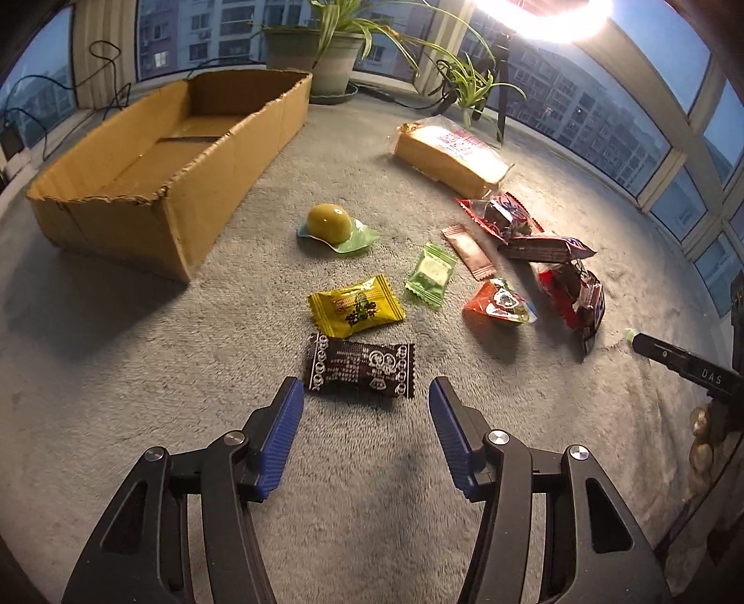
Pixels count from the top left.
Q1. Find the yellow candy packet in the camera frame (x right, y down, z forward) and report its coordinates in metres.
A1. (-0.010, 0.001, 0.146)

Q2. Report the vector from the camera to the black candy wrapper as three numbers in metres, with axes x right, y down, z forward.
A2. (-0.013, 0.026, 0.129)

